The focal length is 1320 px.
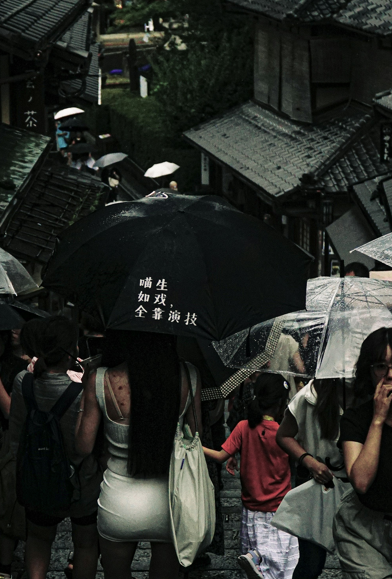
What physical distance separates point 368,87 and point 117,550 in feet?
76.8

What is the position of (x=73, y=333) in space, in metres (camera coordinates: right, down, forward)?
(-0.65, 0.24, 7.08)

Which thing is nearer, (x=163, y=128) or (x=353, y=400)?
(x=353, y=400)

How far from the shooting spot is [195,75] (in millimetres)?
35853

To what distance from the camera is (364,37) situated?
1116 inches

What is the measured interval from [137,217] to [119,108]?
126ft

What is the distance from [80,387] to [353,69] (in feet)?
76.1

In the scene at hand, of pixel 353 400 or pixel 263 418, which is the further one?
pixel 263 418

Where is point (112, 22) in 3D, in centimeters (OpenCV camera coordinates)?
(-297, -944, 4734)

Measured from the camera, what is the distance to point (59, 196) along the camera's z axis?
22.4m

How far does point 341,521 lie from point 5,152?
643 inches

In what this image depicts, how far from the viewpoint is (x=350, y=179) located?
1008 inches

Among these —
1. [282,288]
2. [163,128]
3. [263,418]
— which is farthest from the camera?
[163,128]

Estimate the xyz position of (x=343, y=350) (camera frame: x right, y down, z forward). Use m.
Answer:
(0.72, 0.30, 6.44)

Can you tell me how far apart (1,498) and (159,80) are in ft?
102

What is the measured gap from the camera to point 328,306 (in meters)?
6.63

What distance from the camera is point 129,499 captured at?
225 inches

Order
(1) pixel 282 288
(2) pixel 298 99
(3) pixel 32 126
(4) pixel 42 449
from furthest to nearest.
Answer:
(2) pixel 298 99
(3) pixel 32 126
(4) pixel 42 449
(1) pixel 282 288

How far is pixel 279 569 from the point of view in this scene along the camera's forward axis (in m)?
8.15

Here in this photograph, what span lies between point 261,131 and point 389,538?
2640cm

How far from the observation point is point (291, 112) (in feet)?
102

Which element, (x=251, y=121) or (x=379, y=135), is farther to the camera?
(x=251, y=121)

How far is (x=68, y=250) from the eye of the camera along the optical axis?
19.8ft
